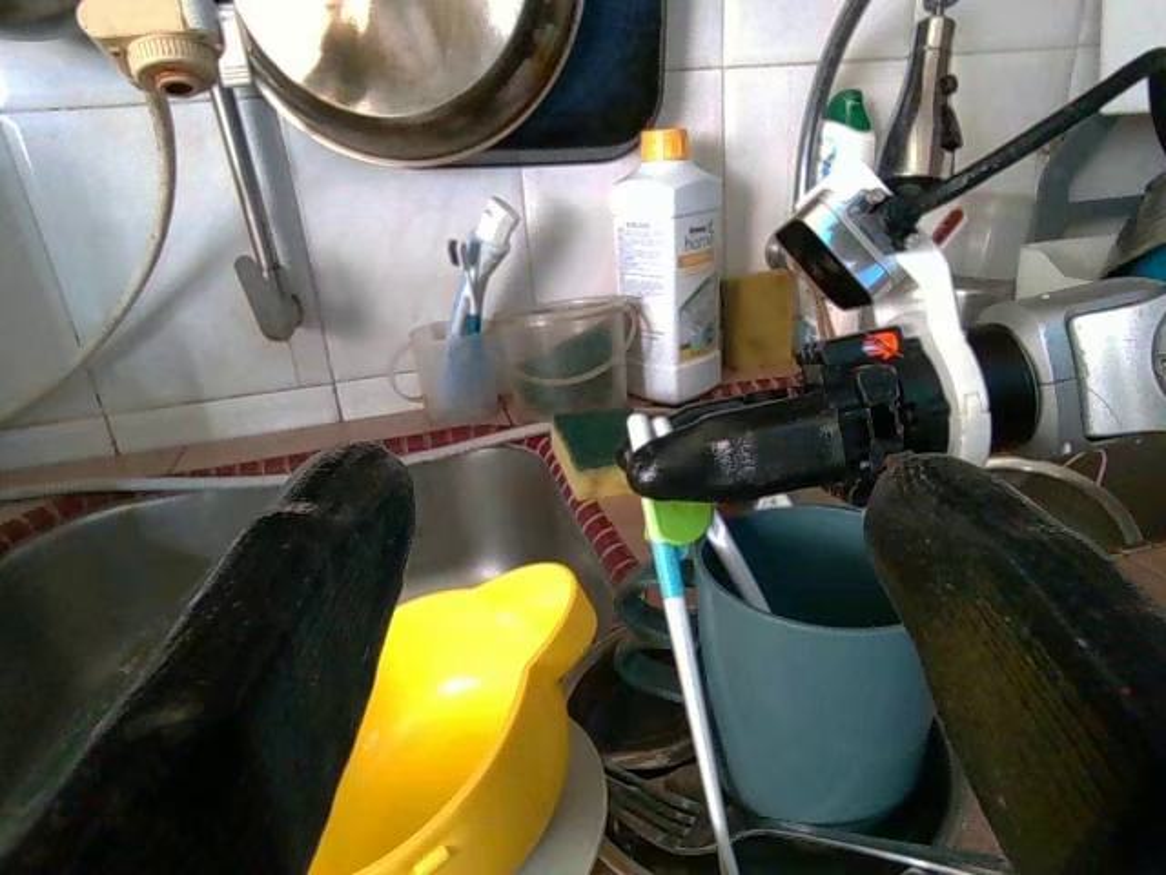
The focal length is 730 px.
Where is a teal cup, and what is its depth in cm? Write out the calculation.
Position in the image: (824, 711)
Edges: (777, 510), (848, 823)
Span in the image = √((848 - 777)² + (823 - 510)²) = 321 px
Real span ≈ 10.7 cm
Distance from the camera = focal length · real span / span in the image = 730 · 10.7 / 321 = 24.3 cm
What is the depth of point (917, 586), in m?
0.086
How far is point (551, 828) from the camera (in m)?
0.220
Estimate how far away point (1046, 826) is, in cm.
6.5
